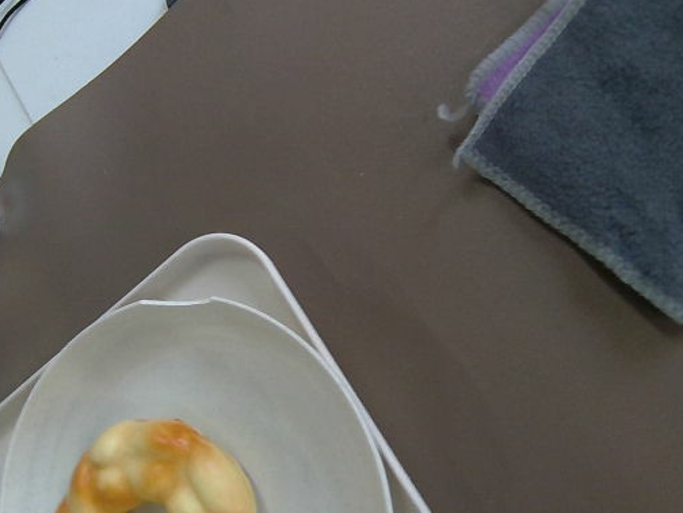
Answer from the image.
Point [98, 213] lies at roughly 34 centimetres from the camera.
The camera is separated from point [624, 242] by 24 centimetres.
The z-distance from the camera to point [350, 451] is 25 centimetres.
The estimated depth of point [530, 349] from the camera is 25 centimetres.
The camera is separated from point [203, 467] by 27 centimetres.
Point [594, 120] is at a depth of 25 centimetres.
